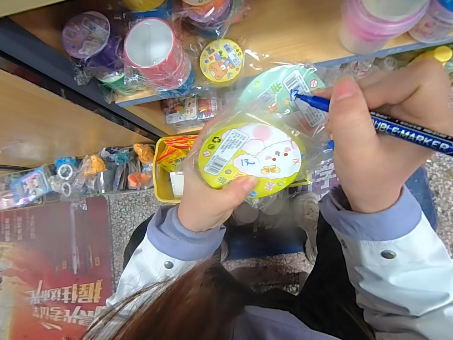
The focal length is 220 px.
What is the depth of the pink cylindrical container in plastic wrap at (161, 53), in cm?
37.4
